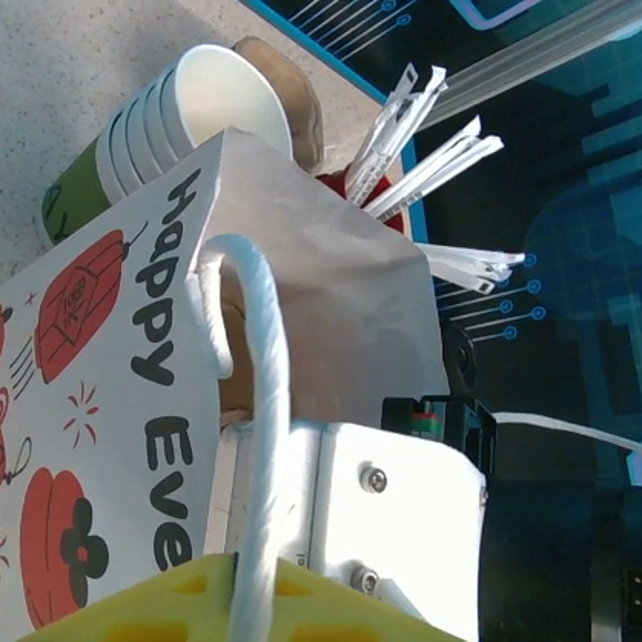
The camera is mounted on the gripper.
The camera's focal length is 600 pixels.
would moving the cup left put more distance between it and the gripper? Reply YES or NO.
YES
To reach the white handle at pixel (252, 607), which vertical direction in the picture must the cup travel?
down
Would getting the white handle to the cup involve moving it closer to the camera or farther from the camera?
farther
